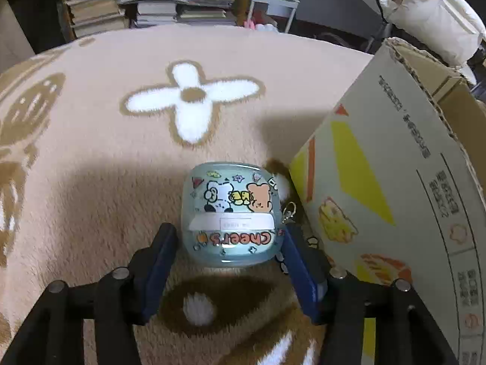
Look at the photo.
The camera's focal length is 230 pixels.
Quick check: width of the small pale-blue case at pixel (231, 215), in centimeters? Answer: Approximately 5.1 cm.
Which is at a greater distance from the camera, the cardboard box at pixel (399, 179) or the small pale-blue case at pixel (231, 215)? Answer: The small pale-blue case.
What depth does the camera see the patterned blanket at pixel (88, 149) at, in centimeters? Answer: Approximately 14.6 cm.
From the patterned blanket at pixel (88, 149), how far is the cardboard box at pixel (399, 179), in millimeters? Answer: Approximately 184 mm.
